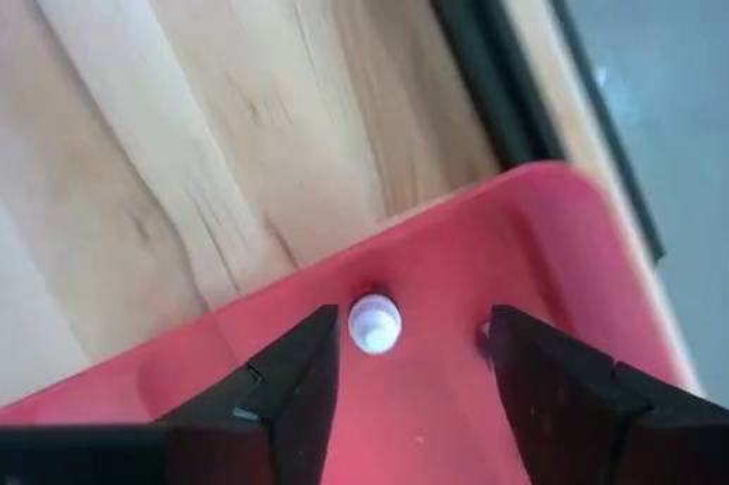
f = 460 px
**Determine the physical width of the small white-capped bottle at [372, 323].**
roughly 17 millimetres

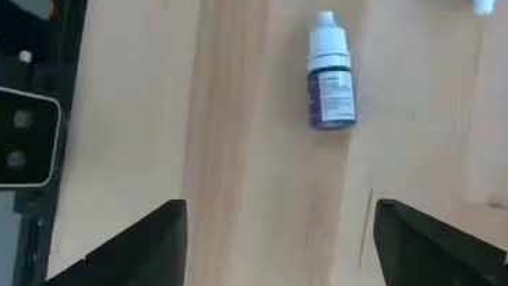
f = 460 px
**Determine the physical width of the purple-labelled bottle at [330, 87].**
roughly 18 millimetres

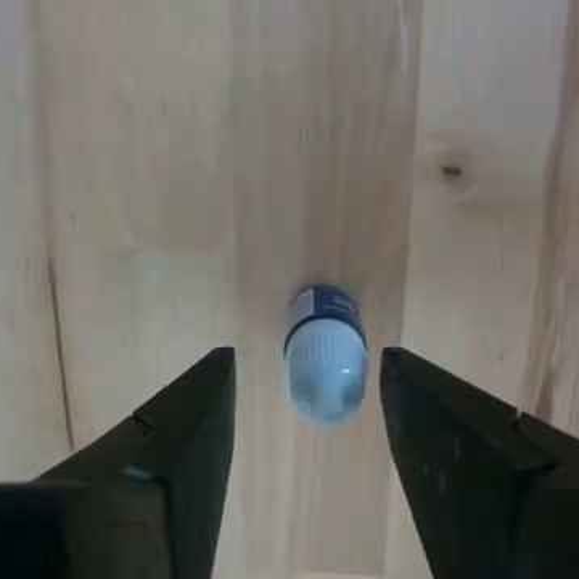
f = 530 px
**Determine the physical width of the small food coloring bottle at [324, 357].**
roughly 18 millimetres

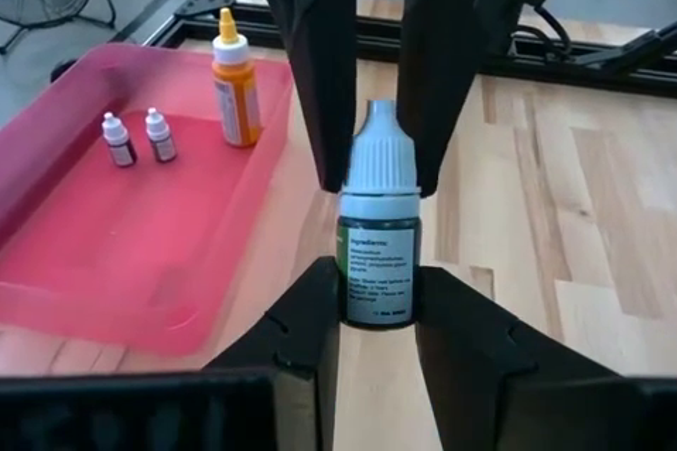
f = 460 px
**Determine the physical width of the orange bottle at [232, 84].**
roughly 33 millimetres

